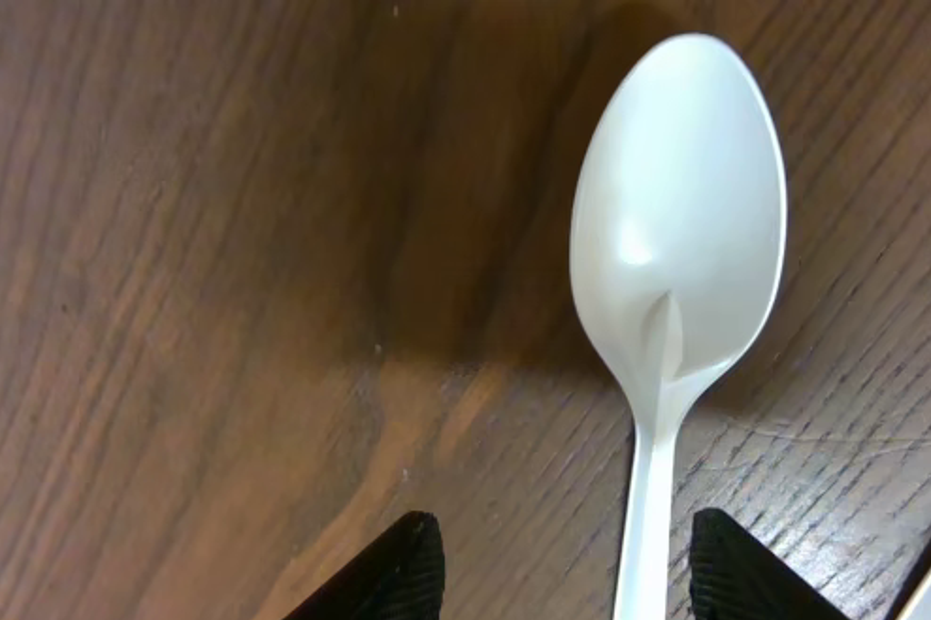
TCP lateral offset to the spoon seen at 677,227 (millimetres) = 23 to the right
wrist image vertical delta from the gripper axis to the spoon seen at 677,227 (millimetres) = 42 up
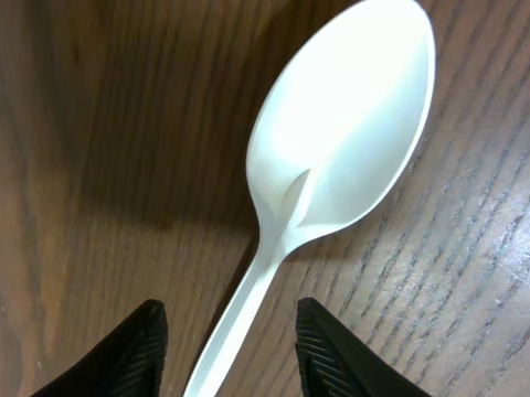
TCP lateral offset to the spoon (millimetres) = 30 to the right
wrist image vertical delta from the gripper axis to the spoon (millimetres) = 50 up
